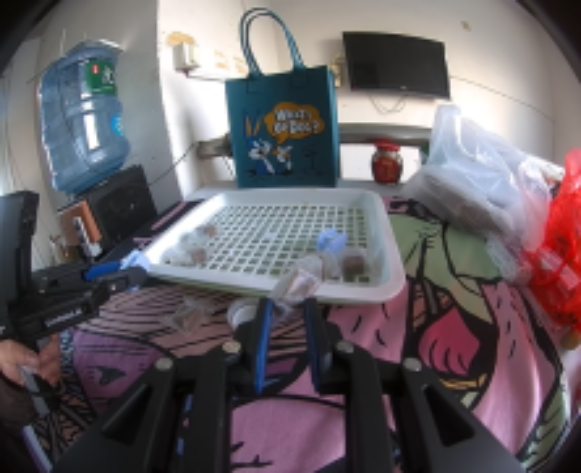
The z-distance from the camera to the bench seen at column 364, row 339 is 16.7 centimeters.
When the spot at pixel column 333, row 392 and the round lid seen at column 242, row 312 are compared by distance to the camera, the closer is the spot at pixel column 333, row 392.
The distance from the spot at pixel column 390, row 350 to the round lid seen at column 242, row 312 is 13.8 centimeters.
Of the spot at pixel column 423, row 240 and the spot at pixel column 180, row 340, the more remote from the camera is the spot at pixel column 423, row 240.
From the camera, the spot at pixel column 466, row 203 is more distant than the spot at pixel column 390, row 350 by 11.0 centimeters.
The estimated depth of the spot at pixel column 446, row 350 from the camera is 13.7 centimeters.
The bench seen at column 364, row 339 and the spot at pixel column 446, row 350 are 7.7 centimeters apart.
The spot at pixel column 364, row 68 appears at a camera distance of 105.4 centimeters.
